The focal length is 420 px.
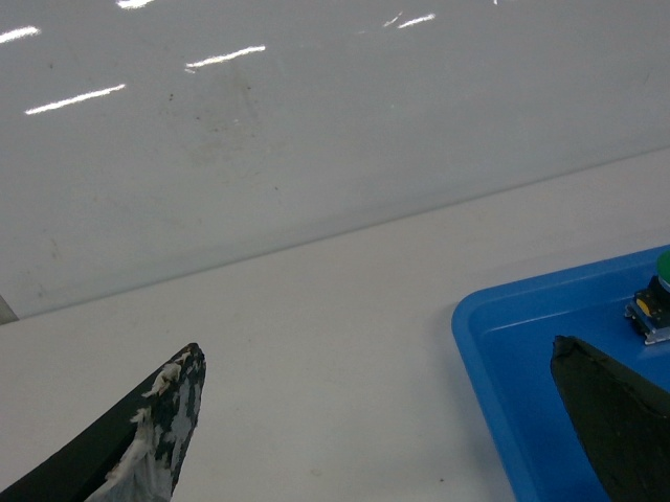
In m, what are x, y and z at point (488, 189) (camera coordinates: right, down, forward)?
(0.171, -0.088, 0.506)

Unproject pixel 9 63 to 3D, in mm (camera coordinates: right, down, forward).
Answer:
(-308, -184, 386)

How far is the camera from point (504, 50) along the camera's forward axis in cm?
43.0

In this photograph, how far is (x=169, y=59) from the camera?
1.309 feet

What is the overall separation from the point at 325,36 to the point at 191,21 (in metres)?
0.123

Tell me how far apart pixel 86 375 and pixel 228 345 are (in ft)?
0.508

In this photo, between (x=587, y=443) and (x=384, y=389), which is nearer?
(x=587, y=443)

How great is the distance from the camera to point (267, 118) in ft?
1.435

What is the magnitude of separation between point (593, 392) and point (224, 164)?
0.435 metres

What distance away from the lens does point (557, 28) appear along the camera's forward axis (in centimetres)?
42.5

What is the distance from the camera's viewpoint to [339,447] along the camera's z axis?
0.329 metres

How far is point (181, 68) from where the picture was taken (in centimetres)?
40.4

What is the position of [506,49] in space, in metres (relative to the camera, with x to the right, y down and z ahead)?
(0.164, -0.219, 0.429)

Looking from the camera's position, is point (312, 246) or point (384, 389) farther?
point (312, 246)

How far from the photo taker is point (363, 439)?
32.9 centimetres

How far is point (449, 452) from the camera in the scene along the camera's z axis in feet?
1.013

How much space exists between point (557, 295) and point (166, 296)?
40.4cm

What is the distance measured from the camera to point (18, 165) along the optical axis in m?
0.434

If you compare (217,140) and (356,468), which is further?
(217,140)

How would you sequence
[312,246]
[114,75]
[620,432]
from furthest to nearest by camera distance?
1. [312,246]
2. [114,75]
3. [620,432]

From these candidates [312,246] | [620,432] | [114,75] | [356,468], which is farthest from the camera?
[312,246]

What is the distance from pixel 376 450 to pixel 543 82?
0.408 m

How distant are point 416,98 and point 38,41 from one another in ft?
1.177
